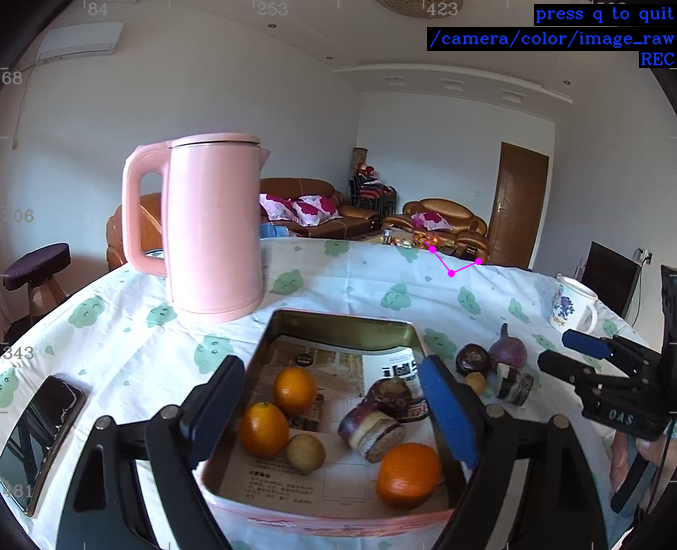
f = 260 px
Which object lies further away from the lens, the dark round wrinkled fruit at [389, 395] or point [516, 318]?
Point [516, 318].
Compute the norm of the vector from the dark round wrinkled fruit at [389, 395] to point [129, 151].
About 248.7 centimetres.
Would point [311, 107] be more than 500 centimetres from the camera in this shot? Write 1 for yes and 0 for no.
0
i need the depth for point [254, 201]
About 29.9 centimetres.
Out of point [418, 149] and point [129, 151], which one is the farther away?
Point [418, 149].
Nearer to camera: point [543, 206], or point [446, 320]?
Point [446, 320].
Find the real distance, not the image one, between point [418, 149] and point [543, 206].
About 235.9 centimetres.
